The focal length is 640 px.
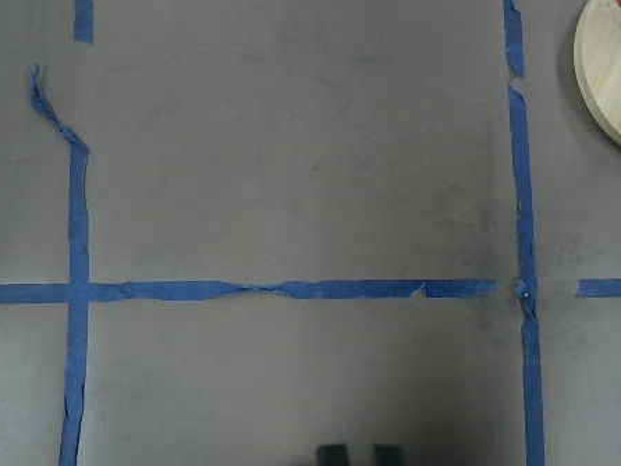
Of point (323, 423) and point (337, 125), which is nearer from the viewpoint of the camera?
point (323, 423)

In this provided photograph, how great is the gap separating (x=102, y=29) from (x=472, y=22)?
202 mm

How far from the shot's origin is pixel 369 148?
1.144 feet

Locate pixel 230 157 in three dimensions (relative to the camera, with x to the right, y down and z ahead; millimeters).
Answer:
(-42, -40, 343)

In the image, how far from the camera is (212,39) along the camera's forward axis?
0.351 metres

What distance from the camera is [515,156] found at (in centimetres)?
35.3

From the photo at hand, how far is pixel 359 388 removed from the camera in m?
0.331

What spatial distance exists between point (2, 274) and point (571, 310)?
29.8cm

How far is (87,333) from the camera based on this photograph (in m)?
0.327

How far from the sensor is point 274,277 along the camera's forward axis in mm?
336

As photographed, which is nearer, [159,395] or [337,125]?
[159,395]

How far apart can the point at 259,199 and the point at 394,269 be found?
3.17 inches

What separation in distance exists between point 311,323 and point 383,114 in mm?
120

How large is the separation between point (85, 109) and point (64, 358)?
0.130m

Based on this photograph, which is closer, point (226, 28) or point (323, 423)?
point (323, 423)

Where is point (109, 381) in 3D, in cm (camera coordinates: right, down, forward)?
(-10.2, 7.5, 32.5)

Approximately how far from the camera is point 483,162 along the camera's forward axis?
0.351 metres

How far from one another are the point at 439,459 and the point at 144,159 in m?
0.220

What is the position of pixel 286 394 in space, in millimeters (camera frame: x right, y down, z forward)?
(-13, 83, 329)

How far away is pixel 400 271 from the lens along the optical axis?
341 mm

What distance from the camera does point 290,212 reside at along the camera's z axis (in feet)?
1.120
